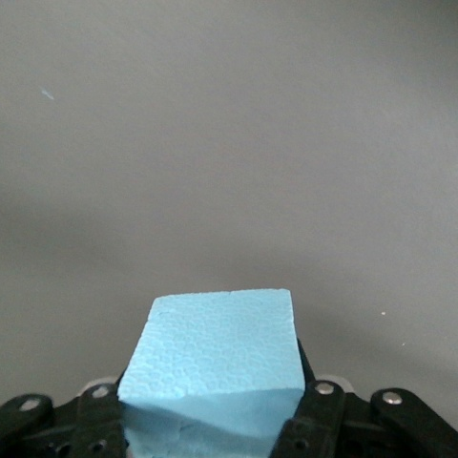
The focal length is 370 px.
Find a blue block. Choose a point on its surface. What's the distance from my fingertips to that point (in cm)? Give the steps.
Where the fingertips would meet: at (224, 372), depth ~ 16.4 cm
Blue block: at (211, 386), depth ~ 11.5 cm
Forward = object depth - fingertip depth = 11.5 - 16.4 = -4.9 cm
Right of the fingertips ~ -0.1 cm
Down from the fingertips ~ -1.4 cm
Total distance = sqrt(forward**2 + right**2 + down**2) = sqrt((-4.9)**2 + (-0.1)**2 + (-1.4)**2) = 5.1 cm
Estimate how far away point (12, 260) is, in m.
0.385
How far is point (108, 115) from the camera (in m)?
0.354
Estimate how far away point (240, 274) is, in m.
0.407
